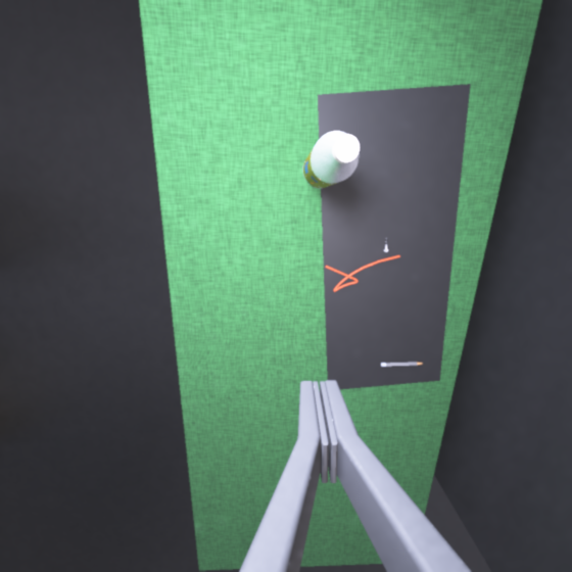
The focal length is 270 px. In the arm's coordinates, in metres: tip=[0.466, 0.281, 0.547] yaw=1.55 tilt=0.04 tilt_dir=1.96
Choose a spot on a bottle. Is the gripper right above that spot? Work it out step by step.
Bottle: at (328, 160)
Going straight down, the gripper lands at: (282, 241)
Gap right in the picture ≈ 0.059 m
Gap up in the picture ≈ 0.125 m
Picture right, in the arm's axes = (cos(yaw), sin(yaw)) = (cos(1.55), sin(1.55)) = (0.021, 1.000)
Picture up, in the arm's axes = (-sin(yaw), cos(yaw)) = (-1.000, 0.021)
Move = gap right × picture right + gap up × picture up = 0.059 × (0.021, 1.000) + 0.125 × (-1.000, 0.021) = (-0.124, 0.062) m
New position = tip + move = (0.466, 0.281) + (-0.124, 0.062) = (0.342, 0.343) m
Distance to move = √((-0.124)² + 0.062²) = 0.139 m
Lined up (within 0.02 m)? 0.139 ≥ 0.02, so no
